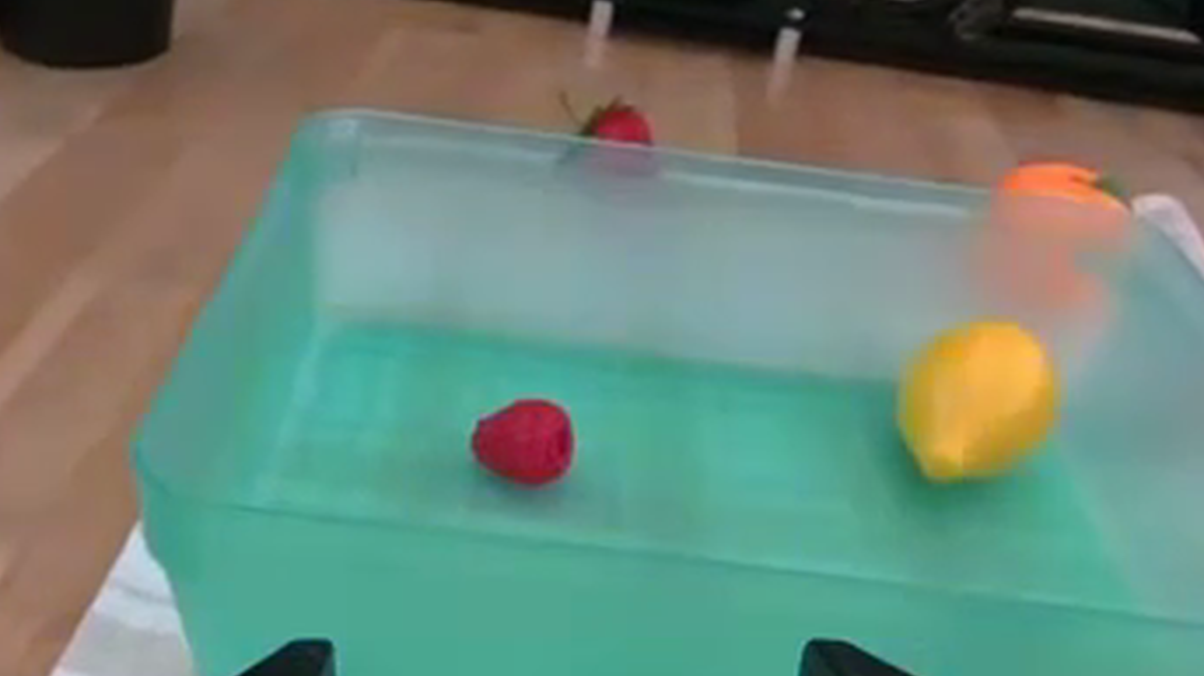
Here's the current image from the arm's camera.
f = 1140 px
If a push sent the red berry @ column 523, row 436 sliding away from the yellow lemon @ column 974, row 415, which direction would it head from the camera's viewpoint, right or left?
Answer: left
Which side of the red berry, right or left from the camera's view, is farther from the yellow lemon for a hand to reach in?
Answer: left
